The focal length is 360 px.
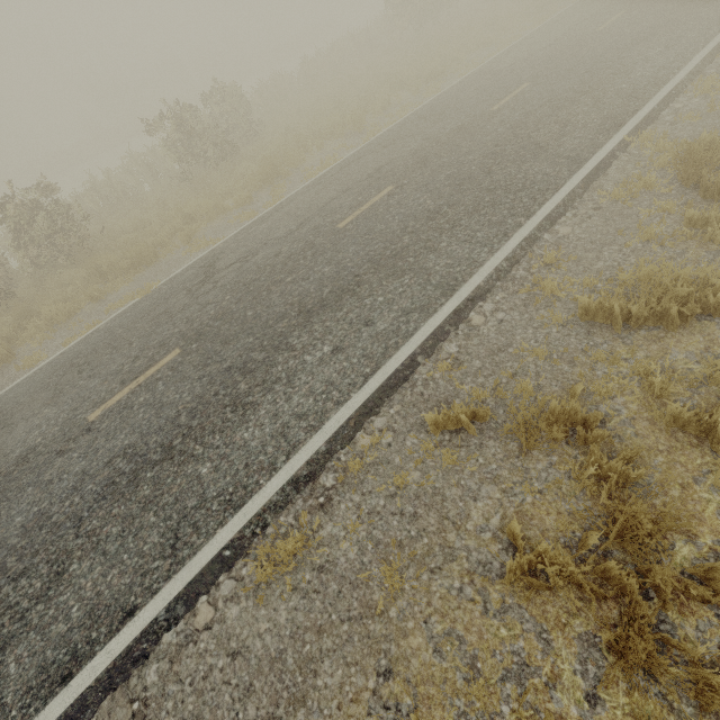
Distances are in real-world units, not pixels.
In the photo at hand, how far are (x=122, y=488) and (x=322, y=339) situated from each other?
3318mm

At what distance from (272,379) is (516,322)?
3.48m

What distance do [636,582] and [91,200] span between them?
20.5m

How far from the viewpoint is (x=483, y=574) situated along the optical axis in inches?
121

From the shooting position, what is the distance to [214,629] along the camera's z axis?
3.44 meters

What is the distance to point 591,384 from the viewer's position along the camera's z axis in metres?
3.91

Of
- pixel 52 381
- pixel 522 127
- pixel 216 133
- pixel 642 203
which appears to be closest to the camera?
pixel 642 203

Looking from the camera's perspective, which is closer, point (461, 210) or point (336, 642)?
point (336, 642)

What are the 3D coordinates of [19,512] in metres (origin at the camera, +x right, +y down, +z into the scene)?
(-4.68, 2.10, 4.95)

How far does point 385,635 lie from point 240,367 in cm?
399

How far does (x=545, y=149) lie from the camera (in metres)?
7.37

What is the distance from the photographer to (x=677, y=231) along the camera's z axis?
4891mm

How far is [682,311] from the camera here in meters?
3.96

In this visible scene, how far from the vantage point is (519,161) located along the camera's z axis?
289 inches

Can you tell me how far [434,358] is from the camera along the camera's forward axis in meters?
4.80

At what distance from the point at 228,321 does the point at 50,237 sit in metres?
10.7

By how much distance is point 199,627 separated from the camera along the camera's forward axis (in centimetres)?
348

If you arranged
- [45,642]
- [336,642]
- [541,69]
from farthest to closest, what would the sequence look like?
[541,69] > [45,642] > [336,642]

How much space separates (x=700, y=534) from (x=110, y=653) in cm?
528

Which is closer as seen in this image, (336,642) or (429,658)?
(429,658)

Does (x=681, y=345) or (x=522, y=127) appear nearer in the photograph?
(x=681, y=345)

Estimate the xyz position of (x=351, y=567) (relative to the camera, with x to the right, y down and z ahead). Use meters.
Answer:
(-0.08, 1.98, 3.43)
